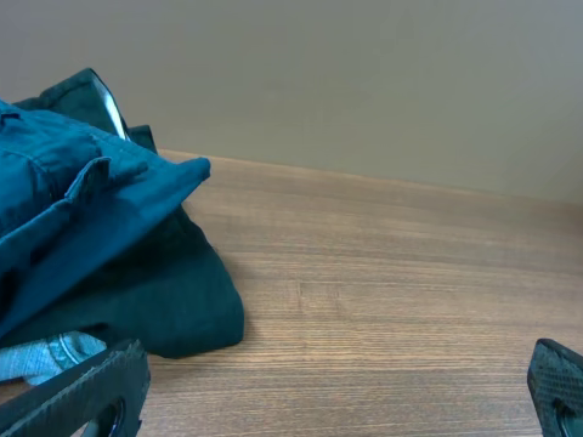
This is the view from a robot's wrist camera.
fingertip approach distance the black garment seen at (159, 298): 142 mm
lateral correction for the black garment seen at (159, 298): left
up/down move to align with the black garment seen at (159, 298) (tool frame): 91 mm down
